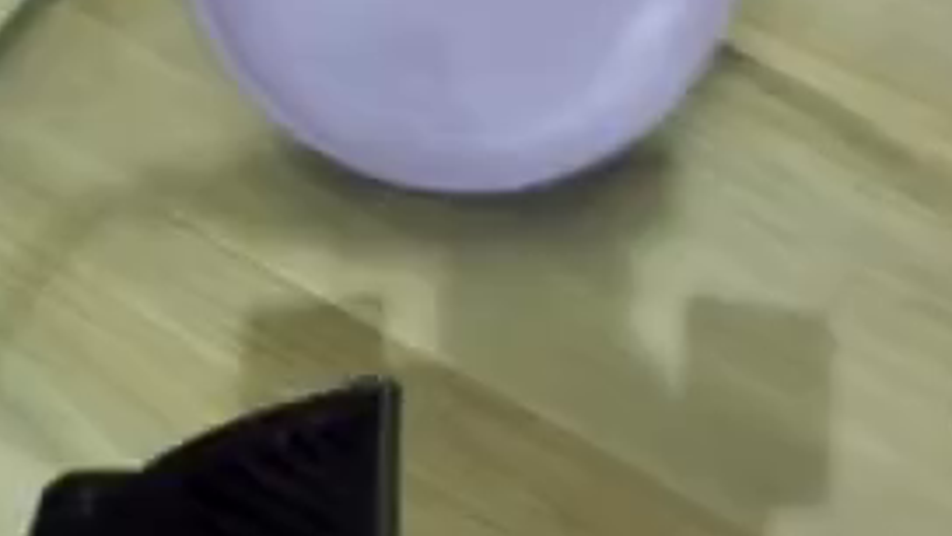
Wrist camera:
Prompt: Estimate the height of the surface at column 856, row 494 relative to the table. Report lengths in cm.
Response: It's 0.0 centimeters up.

